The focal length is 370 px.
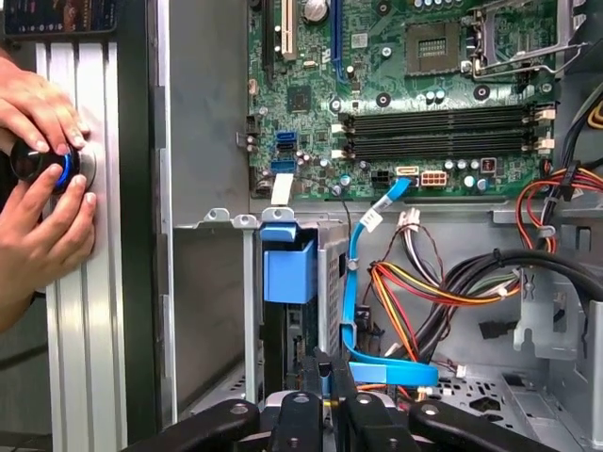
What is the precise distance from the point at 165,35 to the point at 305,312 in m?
0.160

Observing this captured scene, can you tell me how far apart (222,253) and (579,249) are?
0.830ft

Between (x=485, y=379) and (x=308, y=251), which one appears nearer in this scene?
(x=308, y=251)

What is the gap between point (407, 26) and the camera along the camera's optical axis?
299 millimetres

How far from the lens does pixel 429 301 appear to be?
315 millimetres

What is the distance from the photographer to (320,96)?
324 mm

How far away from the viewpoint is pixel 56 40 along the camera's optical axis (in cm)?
41.6

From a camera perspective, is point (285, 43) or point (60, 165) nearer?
point (285, 43)

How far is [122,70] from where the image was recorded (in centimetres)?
19.0

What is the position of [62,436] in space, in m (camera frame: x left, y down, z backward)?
(0.285, 0.246, -0.440)

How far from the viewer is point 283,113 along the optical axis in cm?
33.3

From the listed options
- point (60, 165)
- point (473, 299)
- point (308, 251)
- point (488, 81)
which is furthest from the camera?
point (60, 165)

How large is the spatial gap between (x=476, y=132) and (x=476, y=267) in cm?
10.7

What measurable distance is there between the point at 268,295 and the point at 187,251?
0.086 metres

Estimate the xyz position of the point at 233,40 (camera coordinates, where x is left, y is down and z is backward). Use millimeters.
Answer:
(58, -163, -316)

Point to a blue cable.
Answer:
(350, 284)

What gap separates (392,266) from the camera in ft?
0.872

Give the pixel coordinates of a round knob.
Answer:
(38, 163)

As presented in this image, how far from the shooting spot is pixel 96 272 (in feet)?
1.371
